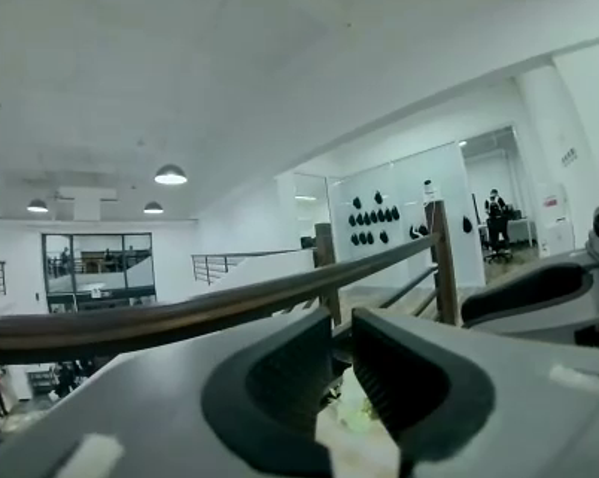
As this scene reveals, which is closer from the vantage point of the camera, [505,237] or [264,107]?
[264,107]

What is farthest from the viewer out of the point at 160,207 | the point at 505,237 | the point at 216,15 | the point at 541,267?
the point at 160,207

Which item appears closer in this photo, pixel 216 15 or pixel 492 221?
pixel 216 15

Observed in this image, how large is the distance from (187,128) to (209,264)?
3.095 meters

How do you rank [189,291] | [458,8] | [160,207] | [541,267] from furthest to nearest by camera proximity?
[189,291]
[160,207]
[458,8]
[541,267]

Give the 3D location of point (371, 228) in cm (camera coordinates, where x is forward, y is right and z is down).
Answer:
(406.2, 134.5, -17.3)

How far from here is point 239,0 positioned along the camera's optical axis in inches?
58.51

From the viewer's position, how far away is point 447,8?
1.039 metres

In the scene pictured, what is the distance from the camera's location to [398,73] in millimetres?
1544

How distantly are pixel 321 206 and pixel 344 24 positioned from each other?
3244 millimetres

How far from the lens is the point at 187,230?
5.969 meters

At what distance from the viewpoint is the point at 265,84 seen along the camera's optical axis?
283.6 centimetres

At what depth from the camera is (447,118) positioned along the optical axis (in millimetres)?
2717

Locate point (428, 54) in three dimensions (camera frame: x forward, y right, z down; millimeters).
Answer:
(1302, 1063, -1558)

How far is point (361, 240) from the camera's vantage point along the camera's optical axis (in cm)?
425.8

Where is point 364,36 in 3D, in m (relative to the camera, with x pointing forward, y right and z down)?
(1.709, 0.619, -2.128)

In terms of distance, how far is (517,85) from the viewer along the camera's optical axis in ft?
5.939

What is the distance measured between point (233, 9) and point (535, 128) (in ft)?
13.192

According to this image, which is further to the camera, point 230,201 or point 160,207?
point 160,207

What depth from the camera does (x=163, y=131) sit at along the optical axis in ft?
11.310

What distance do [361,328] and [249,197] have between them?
4203 mm

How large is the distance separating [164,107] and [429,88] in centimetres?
359.4

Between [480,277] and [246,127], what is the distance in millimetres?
4438
